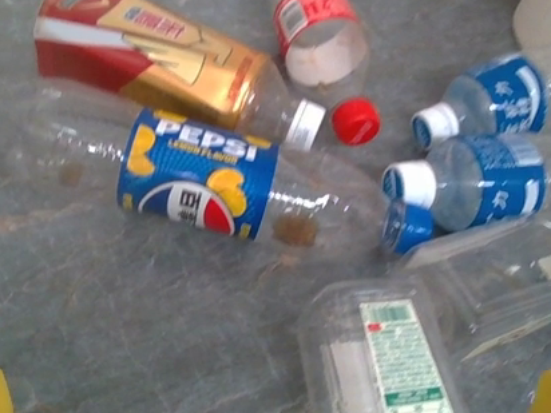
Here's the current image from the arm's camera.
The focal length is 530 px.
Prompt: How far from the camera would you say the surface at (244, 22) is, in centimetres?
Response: 44.5

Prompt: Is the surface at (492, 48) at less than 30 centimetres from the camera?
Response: no

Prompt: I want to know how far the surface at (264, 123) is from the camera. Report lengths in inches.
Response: 12.6

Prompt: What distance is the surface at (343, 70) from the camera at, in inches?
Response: 14.7

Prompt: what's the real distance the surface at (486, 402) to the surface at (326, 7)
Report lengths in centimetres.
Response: 27.4

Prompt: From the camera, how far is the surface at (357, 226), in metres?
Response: 0.289

